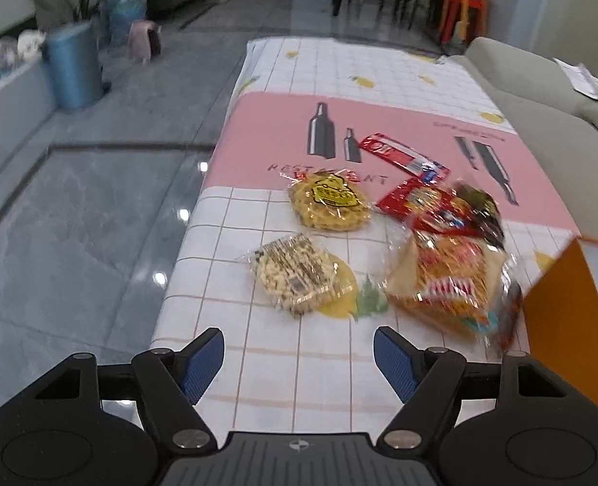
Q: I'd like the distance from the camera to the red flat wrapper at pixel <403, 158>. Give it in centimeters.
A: 50.8
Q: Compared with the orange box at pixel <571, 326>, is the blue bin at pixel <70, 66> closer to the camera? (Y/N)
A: N
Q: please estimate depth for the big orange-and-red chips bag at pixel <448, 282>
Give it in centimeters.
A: 29.6
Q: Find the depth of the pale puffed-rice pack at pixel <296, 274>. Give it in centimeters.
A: 33.8
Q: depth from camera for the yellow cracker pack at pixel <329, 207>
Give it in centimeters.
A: 39.5
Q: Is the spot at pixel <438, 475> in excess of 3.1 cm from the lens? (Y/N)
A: Y
